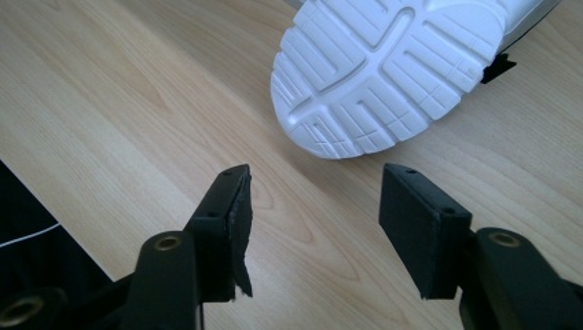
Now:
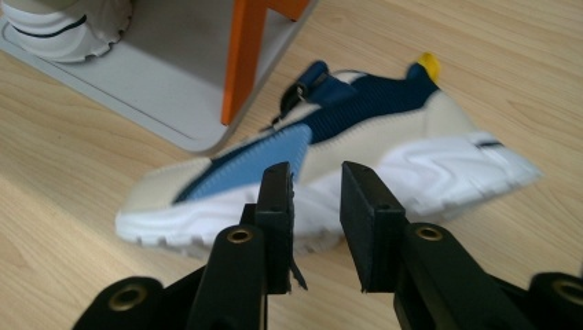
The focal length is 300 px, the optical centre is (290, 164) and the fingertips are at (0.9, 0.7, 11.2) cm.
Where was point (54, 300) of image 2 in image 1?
[187, 138]
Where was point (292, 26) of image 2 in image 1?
out of view
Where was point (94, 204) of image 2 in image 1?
[225, 60]
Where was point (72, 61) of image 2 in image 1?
out of view
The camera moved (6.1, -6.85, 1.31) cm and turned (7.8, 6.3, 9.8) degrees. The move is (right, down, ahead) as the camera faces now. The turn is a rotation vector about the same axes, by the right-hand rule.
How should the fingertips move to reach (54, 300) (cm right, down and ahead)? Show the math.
Match in image 1: (187, 138)
Lens distortion: small
With the camera's turn undone = (187, 138) rotated by (-7.8, -6.3, -9.8) degrees = (149, 200)
Shift in y = 200 - 300 = -100 px
Pixels from centre = 200 - 164 = 36 px
Depth = (focal length * move down - pixels from centre * move ahead) / shift = (300 * (-6.85) - 36 * 1.31) / (-100) = (-2055 - 47.16) / (-100) = -2102.16 / (-100) = 21.0 cm
Right of the camera: about -16.7 cm
Down from the camera: about 9.7 cm
From the fingertips = (right, down, depth) - fingertips = (-16.7, 9.7, 21.0) - (0.9, 0.7, 11.2) = (-17.6, 9.0, 9.8) cm
Would closing now pinch that exact spot? no
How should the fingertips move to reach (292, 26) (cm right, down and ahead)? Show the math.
Match in image 1: out of view, so can't triangulate
Estimated depth: about 25.4 cm
Right of the camera = (x - centre x) * depth / focal length = (292 - 290) * 25.4 / 300 = 0.2 cm
Down from the camera = (y - centre y) * depth / focal length = (26 - 164) * 25.4 / 300 = -11.7 cm
From the fingertips = (right, down, depth) - fingertips = (0.2, -11.7, 25.4) - (0.9, 0.7, 11.2) = (-0.7, -12.4, 14.2) cm
Would closing now pinch that exact spot? no
